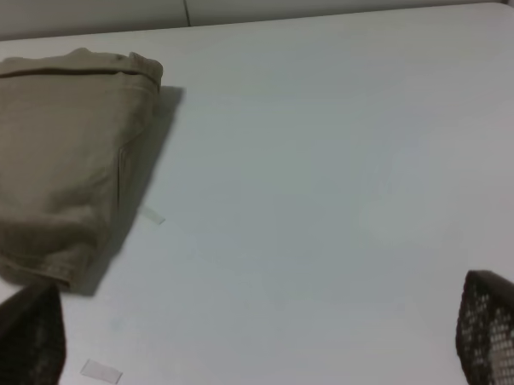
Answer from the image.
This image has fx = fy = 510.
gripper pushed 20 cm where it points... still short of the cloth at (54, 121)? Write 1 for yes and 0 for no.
1

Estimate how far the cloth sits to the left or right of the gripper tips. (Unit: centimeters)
18.4 cm to the left

